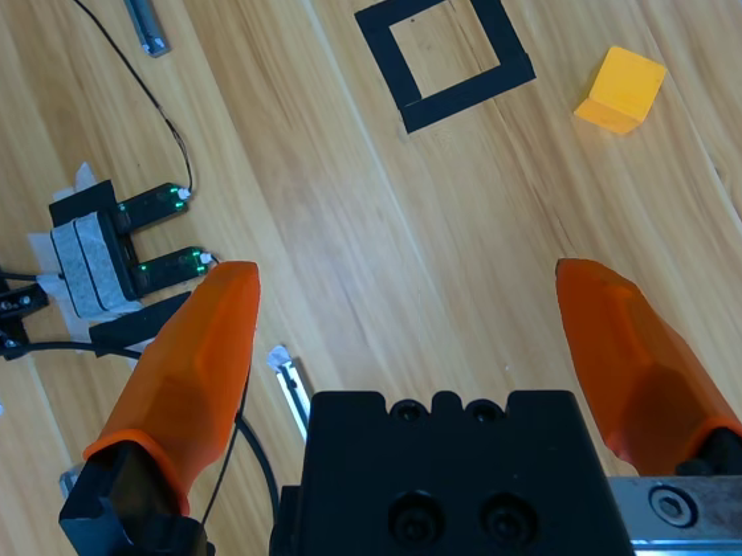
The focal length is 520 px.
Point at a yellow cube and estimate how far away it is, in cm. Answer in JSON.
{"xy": [628, 82], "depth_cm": 33.3}
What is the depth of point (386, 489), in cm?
6.8
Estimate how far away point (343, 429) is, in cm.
7.7
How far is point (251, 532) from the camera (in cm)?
39.0
